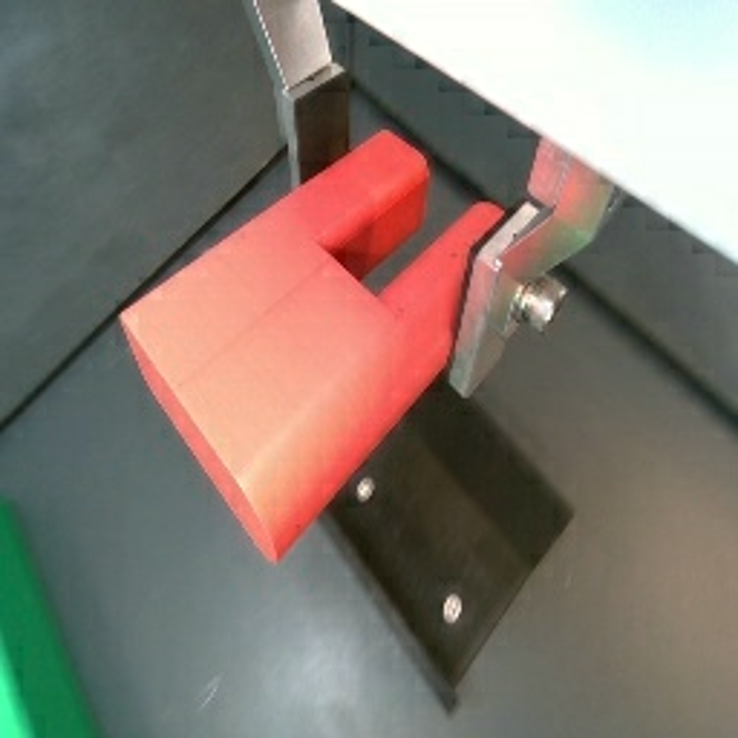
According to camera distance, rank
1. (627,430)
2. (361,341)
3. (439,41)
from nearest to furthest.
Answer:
1. (439,41)
2. (361,341)
3. (627,430)

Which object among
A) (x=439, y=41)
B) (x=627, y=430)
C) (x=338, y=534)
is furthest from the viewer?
(x=627, y=430)

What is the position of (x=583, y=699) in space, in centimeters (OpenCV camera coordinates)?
(12.5, 13.8, 25.1)

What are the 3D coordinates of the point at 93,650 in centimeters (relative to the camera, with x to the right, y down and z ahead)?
(-17.5, 13.7, 29.3)

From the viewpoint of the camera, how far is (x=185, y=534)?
31.1cm

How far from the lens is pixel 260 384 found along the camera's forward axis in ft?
0.36

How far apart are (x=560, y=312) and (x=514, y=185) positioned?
82 mm

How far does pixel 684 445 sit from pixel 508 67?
294 millimetres

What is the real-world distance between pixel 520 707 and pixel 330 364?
0.727 feet

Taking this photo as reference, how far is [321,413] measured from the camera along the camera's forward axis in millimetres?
109

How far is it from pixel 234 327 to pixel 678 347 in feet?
0.99

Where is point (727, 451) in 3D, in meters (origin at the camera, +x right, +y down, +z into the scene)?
(0.234, 0.038, 0.284)

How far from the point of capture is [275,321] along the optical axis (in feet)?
0.40

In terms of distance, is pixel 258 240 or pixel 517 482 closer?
pixel 258 240

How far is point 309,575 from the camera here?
29.2 cm

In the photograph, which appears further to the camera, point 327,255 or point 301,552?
point 301,552

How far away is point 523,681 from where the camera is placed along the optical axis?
0.844ft

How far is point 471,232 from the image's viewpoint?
0.15m

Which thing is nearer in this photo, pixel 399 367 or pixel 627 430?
pixel 399 367

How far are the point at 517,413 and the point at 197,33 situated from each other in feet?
1.10

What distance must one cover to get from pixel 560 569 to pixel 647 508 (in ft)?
0.20

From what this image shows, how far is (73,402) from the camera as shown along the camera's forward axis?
1.171ft

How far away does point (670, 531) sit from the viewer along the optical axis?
0.27 m
